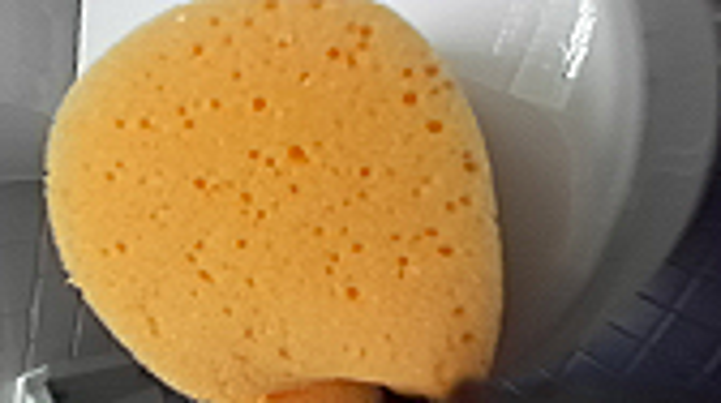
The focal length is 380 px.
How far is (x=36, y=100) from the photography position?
451 mm

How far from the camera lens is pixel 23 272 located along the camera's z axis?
0.682 meters
